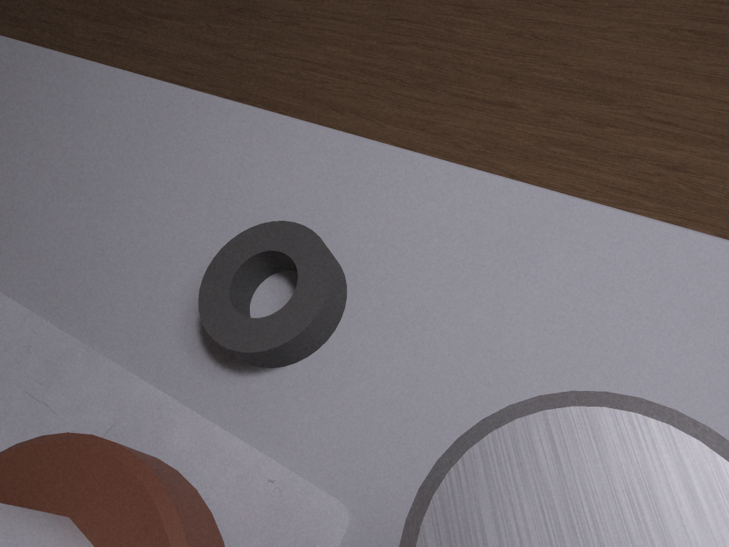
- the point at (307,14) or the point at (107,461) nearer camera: The point at (107,461)
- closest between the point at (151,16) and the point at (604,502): The point at (604,502)
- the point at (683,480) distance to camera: 10.1 cm
